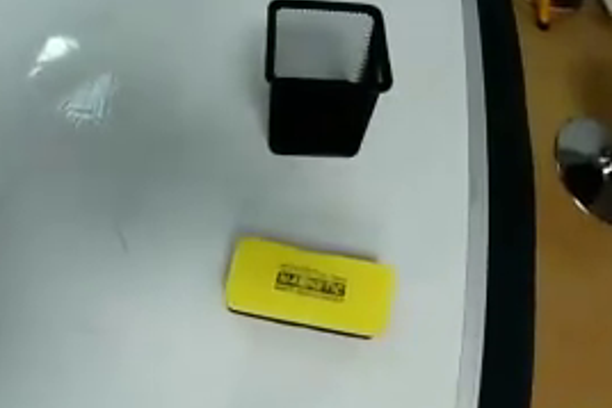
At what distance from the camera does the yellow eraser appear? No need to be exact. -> 31 cm
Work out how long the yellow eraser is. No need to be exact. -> 11 cm
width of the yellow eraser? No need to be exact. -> 5 cm
